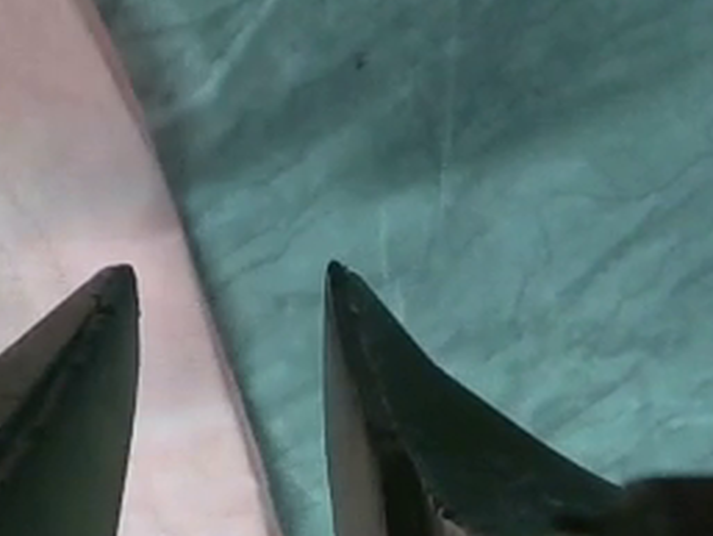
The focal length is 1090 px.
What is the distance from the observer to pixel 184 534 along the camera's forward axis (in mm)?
201

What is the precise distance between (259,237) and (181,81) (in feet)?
0.09

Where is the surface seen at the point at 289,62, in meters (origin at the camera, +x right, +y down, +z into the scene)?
(-0.009, -0.029, 0.152)

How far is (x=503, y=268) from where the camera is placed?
0.18 m

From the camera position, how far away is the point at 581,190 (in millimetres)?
170

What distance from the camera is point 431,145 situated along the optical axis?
16.2cm

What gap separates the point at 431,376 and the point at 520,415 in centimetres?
9.1

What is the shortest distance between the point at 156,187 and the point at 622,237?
0.241 ft

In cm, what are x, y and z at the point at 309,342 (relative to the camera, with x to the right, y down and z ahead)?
(-0.8, 1.2, 18.0)

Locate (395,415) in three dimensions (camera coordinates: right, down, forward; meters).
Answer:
(0.003, 0.013, 0.096)

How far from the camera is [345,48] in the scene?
0.15 metres

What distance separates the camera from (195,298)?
0.564ft

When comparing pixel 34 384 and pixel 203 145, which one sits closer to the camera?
pixel 34 384

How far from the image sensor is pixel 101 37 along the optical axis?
146 mm

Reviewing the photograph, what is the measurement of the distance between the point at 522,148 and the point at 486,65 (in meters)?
0.01

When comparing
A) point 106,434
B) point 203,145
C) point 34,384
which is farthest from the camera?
point 203,145

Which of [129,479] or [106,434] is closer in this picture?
[106,434]

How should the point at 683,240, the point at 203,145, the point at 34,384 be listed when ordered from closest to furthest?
the point at 34,384, the point at 203,145, the point at 683,240

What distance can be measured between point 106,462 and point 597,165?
0.09m

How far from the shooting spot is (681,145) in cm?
16.8

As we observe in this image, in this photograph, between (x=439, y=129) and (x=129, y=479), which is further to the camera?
(x=129, y=479)

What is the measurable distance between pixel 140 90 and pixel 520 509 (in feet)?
0.31

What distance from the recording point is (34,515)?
0.09 m
